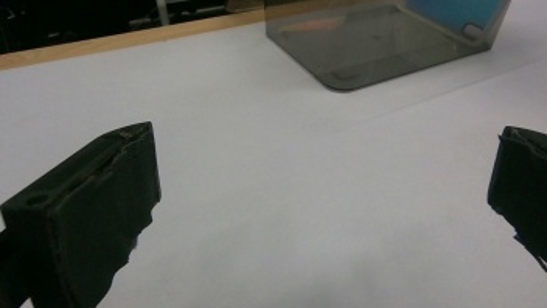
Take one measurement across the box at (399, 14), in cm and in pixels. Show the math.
True size ≈ 25.2 cm
Opposite edges: (266, 14), (504, 14)
Size in the image = 504 − 266 = 238 px
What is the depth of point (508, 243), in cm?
18.8
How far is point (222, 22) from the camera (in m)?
0.481
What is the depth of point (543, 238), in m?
0.074
